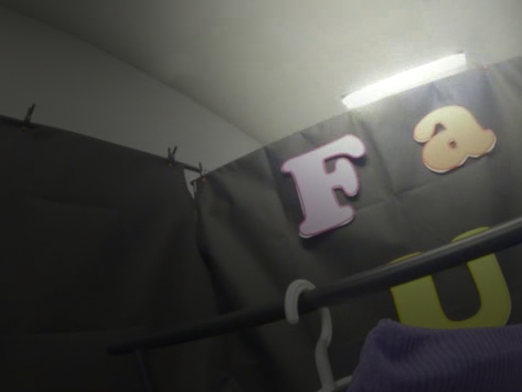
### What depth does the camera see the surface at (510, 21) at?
2.00 meters

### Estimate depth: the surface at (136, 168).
1.21 meters

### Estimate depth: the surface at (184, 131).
2.08 meters

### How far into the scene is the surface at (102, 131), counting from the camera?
1.44 meters

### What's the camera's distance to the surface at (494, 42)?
2.27 meters

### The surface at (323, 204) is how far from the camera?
1.04 meters

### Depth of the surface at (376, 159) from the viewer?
1.05 meters

